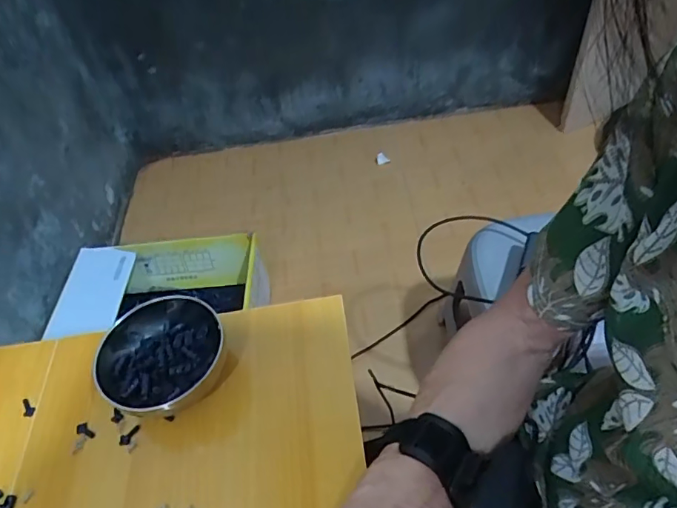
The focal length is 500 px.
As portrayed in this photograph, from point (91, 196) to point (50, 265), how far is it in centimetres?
29.1

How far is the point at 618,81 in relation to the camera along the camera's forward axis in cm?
133.4

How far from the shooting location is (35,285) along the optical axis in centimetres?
102.6

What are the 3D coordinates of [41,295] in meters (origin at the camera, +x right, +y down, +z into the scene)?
(-0.621, 0.087, 1.034)

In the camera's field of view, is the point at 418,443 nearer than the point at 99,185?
Yes

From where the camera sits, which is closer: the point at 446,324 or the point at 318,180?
the point at 446,324

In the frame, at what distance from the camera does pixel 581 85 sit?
1354 mm

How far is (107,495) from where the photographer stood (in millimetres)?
405

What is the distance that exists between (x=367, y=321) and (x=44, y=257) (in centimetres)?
71.0

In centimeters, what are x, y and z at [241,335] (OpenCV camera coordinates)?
(-9.5, 8.0, 48.1)

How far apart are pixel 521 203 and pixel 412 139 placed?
1.215 feet

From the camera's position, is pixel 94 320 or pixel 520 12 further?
pixel 520 12

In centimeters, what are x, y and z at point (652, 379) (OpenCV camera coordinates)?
(16.3, 6.5, 25.7)

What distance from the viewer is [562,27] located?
1.321 m

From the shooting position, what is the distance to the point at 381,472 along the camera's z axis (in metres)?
0.321

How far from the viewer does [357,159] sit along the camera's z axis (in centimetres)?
142.0

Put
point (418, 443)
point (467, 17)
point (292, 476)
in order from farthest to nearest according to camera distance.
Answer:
1. point (467, 17)
2. point (292, 476)
3. point (418, 443)

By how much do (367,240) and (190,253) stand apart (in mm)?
462

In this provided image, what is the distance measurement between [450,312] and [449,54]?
713 millimetres

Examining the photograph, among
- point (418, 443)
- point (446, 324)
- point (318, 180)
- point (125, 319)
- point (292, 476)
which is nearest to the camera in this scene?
point (418, 443)

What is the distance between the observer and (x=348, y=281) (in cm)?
120.6

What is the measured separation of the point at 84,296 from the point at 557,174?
4.172ft

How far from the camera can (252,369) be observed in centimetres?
46.2
